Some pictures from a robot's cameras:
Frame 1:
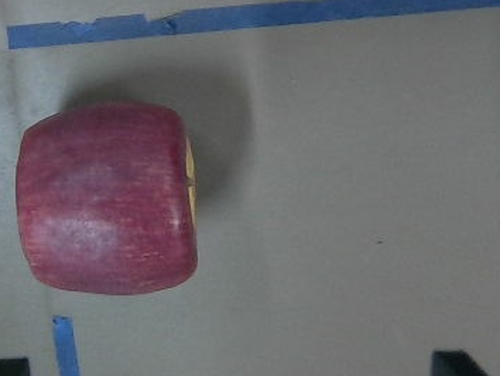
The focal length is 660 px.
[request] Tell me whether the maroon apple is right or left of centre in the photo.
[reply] Left
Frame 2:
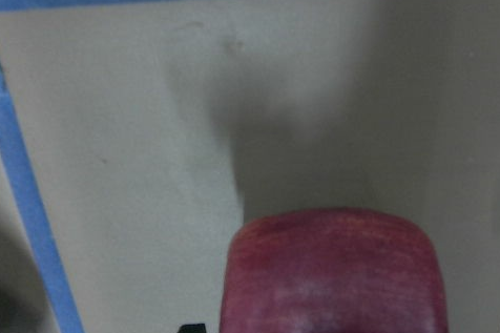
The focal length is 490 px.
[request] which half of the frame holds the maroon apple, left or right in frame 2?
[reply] Right
